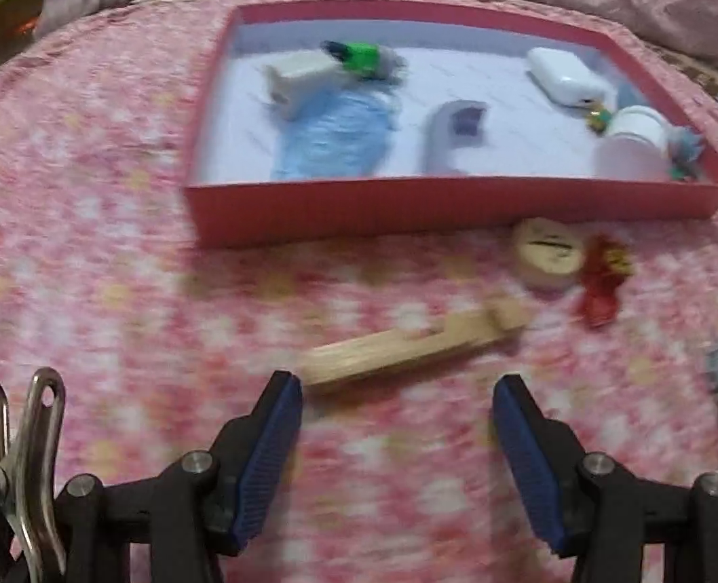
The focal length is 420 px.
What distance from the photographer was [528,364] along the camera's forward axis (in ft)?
0.436

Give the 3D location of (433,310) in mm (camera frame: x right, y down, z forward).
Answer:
(25, 7, 141)

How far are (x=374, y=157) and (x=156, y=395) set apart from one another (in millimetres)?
125

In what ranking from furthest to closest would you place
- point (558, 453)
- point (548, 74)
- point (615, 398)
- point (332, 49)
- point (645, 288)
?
1. point (548, 74)
2. point (332, 49)
3. point (645, 288)
4. point (615, 398)
5. point (558, 453)

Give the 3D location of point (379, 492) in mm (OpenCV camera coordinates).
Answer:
(5, 58, 111)

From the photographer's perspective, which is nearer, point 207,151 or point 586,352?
point 586,352

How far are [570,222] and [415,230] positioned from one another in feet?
0.234

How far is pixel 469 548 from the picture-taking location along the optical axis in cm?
10.2

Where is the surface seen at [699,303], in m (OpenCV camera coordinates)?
(0.161, 0.008, 0.149)

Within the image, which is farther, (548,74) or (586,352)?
(548,74)

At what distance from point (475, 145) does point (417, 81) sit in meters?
0.062

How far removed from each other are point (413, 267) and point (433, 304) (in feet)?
0.053

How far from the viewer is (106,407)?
11.7 centimetres

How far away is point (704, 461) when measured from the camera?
112 mm

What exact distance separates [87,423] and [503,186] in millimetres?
166

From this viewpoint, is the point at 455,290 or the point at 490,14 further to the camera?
the point at 490,14

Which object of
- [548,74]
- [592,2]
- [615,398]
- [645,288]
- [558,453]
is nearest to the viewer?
[558,453]

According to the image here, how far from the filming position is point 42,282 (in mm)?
138

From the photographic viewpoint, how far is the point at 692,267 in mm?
159

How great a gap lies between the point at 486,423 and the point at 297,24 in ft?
0.809

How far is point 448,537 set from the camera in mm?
104

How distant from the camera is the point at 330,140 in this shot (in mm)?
166

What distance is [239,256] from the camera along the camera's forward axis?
149 mm
